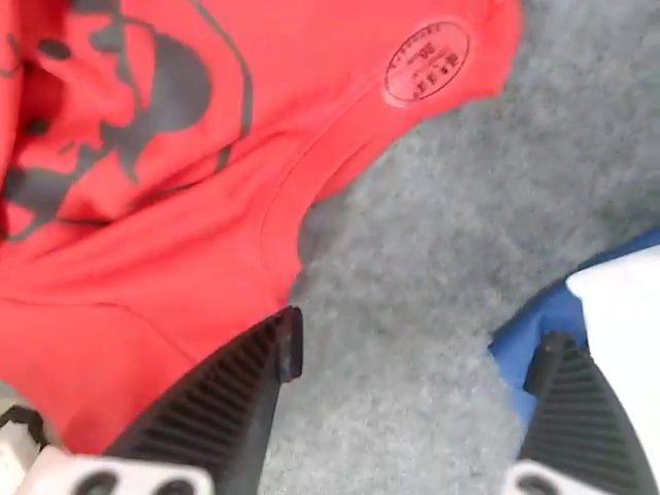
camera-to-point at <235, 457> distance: 83 millimeters.
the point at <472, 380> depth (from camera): 249 millimeters.
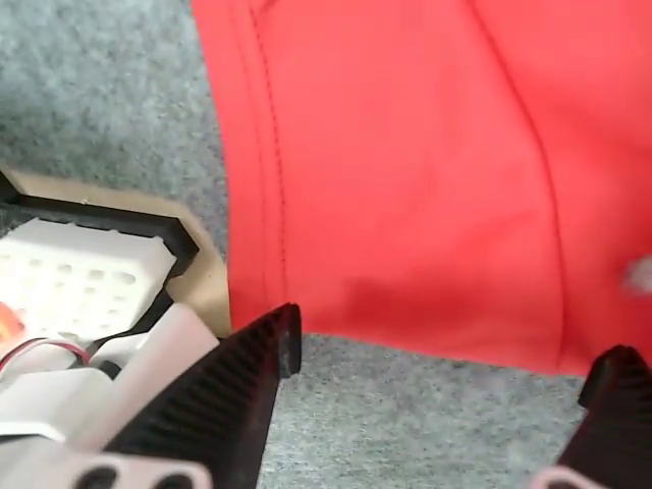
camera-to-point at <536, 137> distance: 122 millimeters.
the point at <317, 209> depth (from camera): 145 millimeters.
